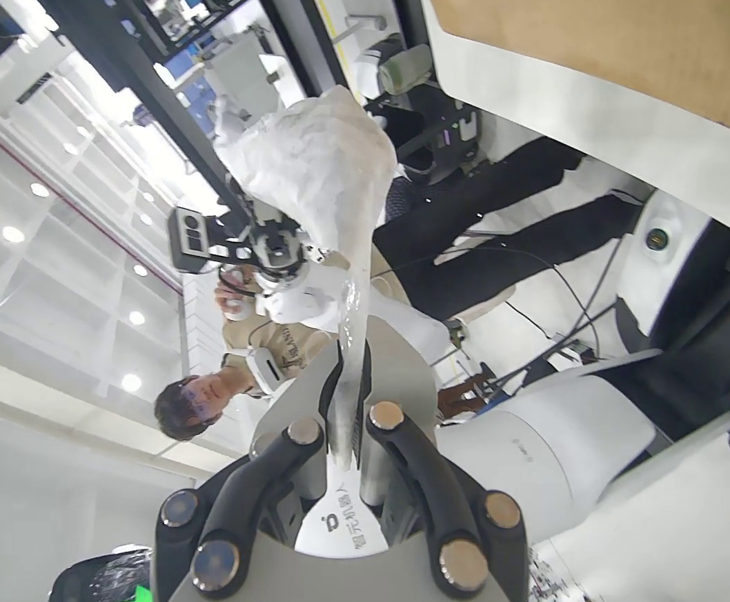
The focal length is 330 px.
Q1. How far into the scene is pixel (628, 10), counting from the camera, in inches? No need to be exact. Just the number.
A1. 6

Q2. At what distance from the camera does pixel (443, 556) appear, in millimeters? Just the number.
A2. 54

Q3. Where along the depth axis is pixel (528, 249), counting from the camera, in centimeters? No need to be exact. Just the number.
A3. 105

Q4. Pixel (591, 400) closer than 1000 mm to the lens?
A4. Yes

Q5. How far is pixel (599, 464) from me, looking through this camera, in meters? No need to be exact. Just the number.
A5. 0.48

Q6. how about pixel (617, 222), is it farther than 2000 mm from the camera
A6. No

